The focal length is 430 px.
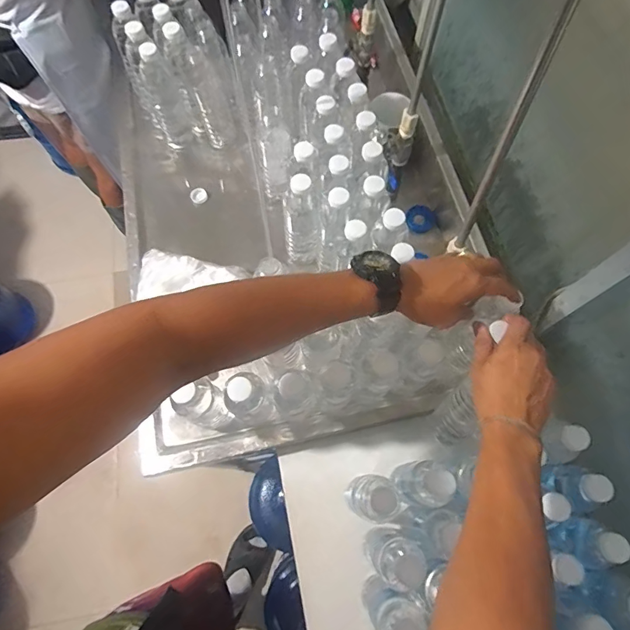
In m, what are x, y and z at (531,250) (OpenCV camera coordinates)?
(0.368, -0.109, 0.730)

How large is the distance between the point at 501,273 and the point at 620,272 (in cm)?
12.6

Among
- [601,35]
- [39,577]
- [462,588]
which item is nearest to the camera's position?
[462,588]

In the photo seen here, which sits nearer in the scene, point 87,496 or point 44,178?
point 87,496

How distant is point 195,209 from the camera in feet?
3.027

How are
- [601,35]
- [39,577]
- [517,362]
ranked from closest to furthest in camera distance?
[517,362], [601,35], [39,577]

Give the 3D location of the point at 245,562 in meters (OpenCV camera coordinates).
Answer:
(-0.238, 0.842, 1.466)

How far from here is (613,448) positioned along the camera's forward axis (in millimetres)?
567

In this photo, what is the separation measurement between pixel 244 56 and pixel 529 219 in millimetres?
595

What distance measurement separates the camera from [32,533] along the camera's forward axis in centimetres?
148.2

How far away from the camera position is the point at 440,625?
1.088ft

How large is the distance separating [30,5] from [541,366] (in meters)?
1.216

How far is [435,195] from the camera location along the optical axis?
872 mm

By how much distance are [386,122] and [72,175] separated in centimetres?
168.6

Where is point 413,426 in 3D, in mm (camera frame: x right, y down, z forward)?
(175, 198, 763)

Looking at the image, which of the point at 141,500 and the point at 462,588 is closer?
the point at 462,588

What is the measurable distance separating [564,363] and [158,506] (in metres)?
1.442

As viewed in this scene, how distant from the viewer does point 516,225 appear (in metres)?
0.765

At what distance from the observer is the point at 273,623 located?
1.120m

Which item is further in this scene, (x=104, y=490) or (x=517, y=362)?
(x=104, y=490)

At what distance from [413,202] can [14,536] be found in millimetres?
1672

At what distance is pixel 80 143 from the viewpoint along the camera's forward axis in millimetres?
1283

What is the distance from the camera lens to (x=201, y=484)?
1545mm
